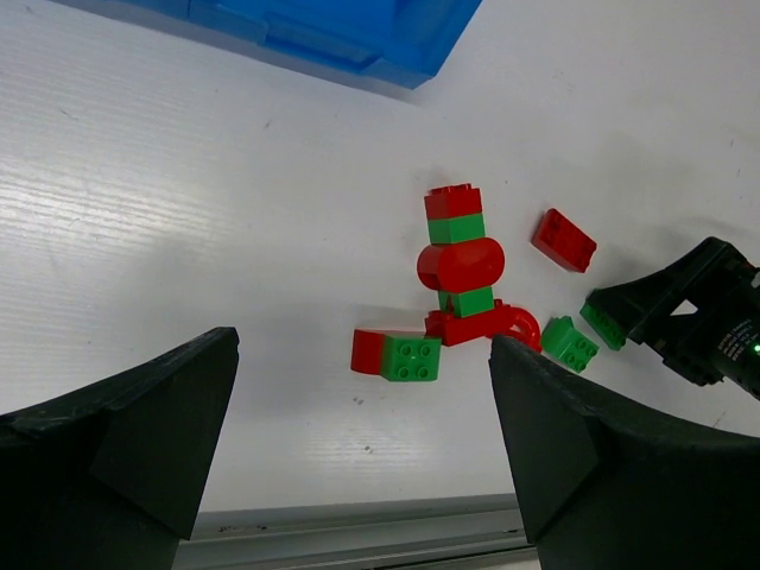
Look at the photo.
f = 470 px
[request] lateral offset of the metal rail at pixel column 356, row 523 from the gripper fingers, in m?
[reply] left: 0.013
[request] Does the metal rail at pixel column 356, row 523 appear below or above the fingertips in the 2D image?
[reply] below
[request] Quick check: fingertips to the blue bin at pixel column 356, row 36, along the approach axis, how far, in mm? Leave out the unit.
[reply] 216
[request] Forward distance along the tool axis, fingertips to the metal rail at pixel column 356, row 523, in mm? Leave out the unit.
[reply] 12
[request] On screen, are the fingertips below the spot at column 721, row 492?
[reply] no
